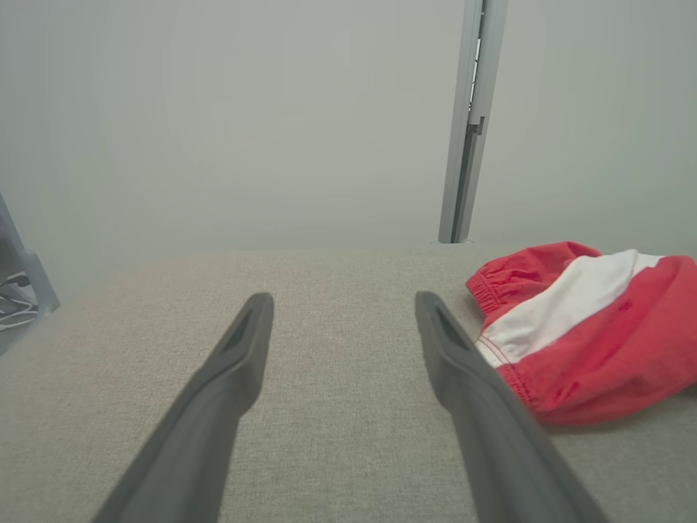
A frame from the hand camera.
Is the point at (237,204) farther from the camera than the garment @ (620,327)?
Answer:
yes
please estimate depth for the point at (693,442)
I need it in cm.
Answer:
about 21.1cm
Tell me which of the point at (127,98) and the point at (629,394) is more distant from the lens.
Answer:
the point at (127,98)
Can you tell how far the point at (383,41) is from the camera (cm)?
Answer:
about 62.0cm
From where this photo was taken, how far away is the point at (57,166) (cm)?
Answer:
about 67.3cm
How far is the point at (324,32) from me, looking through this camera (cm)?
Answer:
about 60.7cm
